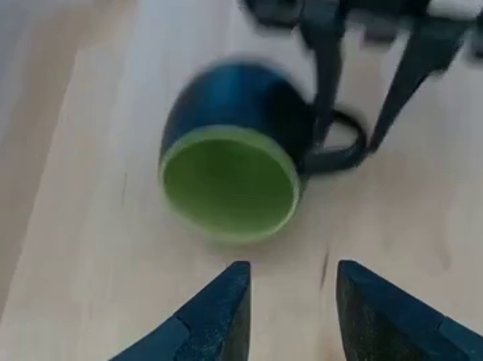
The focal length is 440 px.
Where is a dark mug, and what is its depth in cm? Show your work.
Pixel: (240, 160)
Edge pixels: (206, 234), (295, 88)
Size in pixels = √((295 − 206)² + (234 − 88)²) = 171 px
True size ≈ 10.9 cm
Distance from the camera = focal length × true size ÷ size in pixels = 440 × 10.9 ÷ 171 = 28.0 cm
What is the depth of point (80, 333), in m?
0.32
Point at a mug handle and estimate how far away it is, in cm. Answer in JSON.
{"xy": [324, 161], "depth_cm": 27.4}
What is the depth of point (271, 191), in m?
0.28
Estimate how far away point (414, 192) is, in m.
0.34
